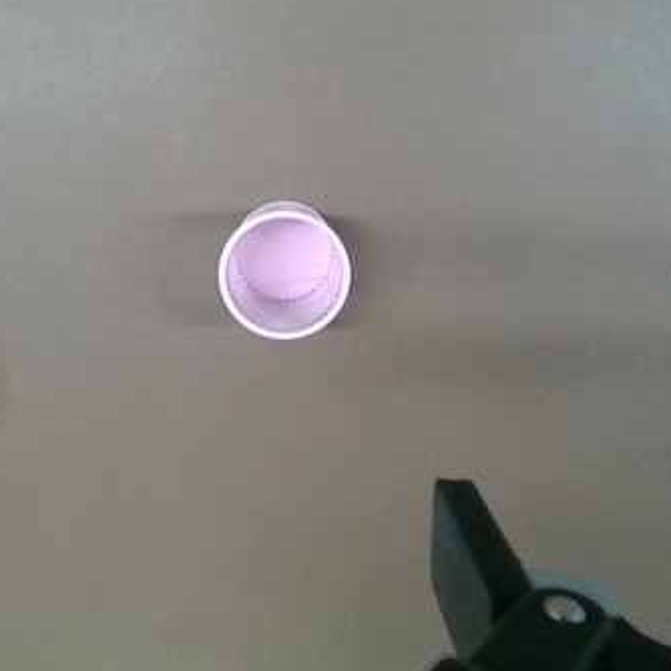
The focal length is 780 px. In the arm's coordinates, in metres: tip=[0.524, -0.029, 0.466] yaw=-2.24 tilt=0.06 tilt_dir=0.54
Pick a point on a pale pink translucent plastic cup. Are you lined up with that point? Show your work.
Pale pink translucent plastic cup: pixel (284, 270)
Where the gripper would land: (272, 276)
Offset right in the picture ≈ 0.010 m
Offset up in the picture ≈ 0.005 m
Picture right, in the arm's axes = (cos(yaw), sin(yaw)) = (cos(-2.24), sin(-2.24)) = (-0.620, -0.784)
Picture up, in the arm's axes = (-sin(yaw), cos(yaw)) = (0.784, -0.620)
Move = offset right × picture right + offset up × picture up = 0.010 × (-0.620, -0.784) + 0.005 × (0.784, -0.620) = (-0.002, -0.011) m
Target = tip + move = (0.524, -0.029) + (-0.002, -0.011) = (0.522, -0.040) m
Length of the move = √((-0.002)² + (-0.011)²) = 0.011 m
Lined up (within 0.02 m)? 0.011 < 0.02, so yes
